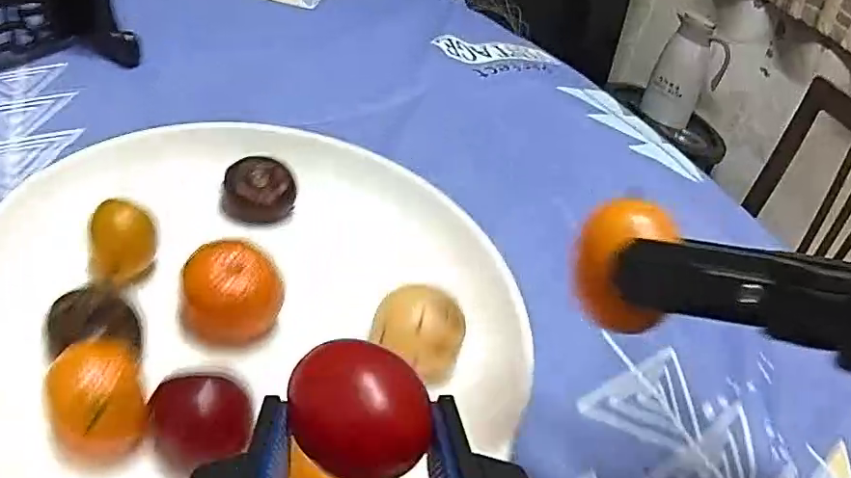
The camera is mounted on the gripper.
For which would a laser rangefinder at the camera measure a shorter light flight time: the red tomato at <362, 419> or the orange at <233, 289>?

the red tomato

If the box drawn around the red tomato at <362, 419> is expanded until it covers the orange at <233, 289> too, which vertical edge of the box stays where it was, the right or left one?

right

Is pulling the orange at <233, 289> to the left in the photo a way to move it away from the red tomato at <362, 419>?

yes

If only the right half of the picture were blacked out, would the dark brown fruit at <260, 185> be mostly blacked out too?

no

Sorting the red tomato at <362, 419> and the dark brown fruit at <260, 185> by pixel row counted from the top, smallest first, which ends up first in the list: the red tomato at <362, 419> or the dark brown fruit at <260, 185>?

the dark brown fruit

